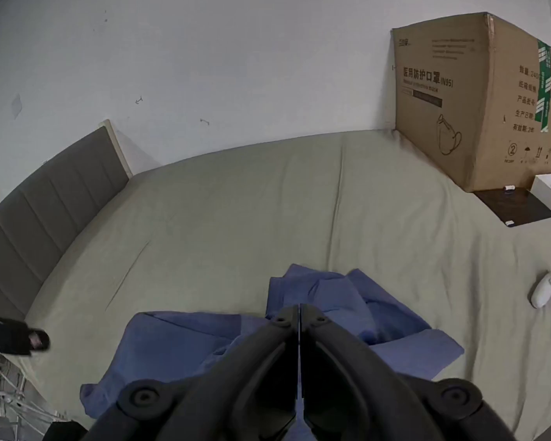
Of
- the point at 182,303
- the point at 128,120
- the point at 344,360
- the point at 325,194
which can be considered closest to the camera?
the point at 344,360

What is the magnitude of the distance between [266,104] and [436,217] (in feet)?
2.765

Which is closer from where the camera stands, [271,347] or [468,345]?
[271,347]

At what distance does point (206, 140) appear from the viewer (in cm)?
104.9

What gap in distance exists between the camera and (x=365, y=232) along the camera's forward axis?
0.438 meters

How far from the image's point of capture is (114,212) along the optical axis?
2.655 ft

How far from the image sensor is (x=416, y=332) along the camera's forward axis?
9.57 inches

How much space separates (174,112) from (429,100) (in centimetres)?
112.0

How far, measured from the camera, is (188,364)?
0.278 meters

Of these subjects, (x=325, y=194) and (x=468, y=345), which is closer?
(x=468, y=345)

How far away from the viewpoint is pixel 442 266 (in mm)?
324

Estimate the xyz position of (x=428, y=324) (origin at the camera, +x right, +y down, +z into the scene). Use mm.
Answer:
(222, 157, 251)

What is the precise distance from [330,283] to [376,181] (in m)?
0.379

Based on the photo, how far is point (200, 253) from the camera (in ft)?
1.613

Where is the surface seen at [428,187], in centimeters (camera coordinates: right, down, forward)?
(42.0, -9.1, 50.9)

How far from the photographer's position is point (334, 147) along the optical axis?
32.48 inches

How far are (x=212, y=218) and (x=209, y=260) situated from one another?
0.517 feet

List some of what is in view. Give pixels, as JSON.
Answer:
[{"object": "white controller", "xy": [548, 286]}]
